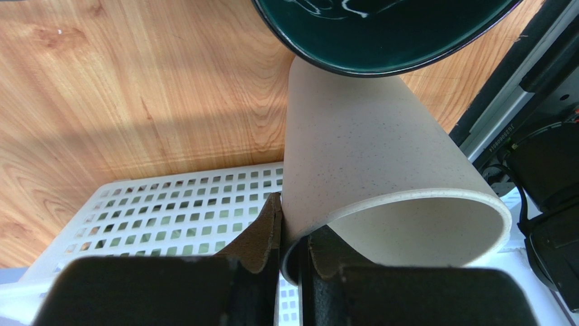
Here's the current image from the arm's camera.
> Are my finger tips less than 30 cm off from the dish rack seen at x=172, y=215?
yes
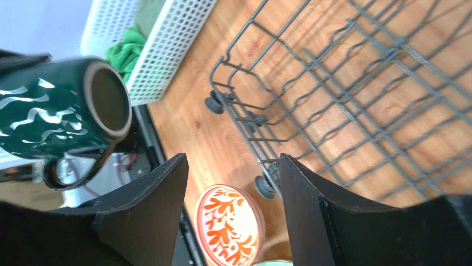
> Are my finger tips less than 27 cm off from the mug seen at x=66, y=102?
yes
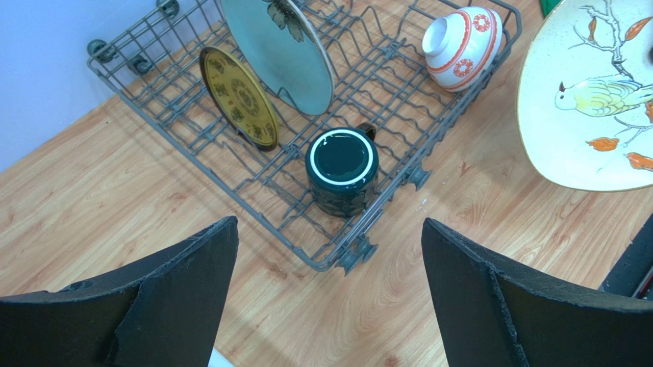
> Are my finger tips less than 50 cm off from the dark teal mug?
yes
